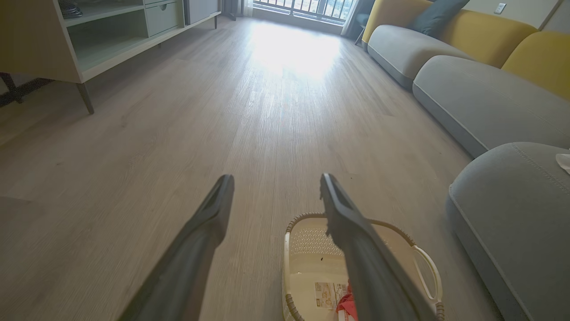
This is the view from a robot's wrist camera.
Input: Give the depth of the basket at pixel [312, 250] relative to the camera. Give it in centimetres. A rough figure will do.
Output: approx. 55 cm
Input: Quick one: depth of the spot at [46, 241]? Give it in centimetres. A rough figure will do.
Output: approx. 50 cm
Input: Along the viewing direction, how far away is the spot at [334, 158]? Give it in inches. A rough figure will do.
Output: approx. 36 in
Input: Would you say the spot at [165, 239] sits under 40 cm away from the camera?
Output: no
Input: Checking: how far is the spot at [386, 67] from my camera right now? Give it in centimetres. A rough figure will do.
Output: approx. 206 cm
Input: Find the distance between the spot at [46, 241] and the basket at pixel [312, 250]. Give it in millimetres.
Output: approx. 650 mm
